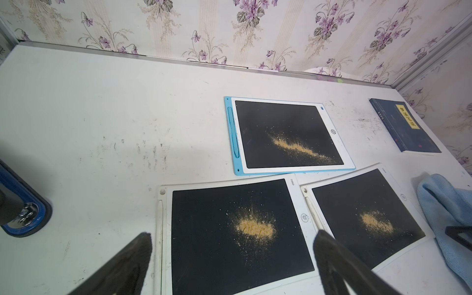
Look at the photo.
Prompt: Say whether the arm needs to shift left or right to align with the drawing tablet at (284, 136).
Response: right

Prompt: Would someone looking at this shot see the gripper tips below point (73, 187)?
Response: yes

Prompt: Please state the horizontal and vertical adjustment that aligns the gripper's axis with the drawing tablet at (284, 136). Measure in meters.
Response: right: 0.115 / down: 0.064

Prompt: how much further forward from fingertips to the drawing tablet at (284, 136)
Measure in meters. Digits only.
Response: 0.278

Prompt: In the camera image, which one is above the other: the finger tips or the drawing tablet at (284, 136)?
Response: the drawing tablet at (284, 136)

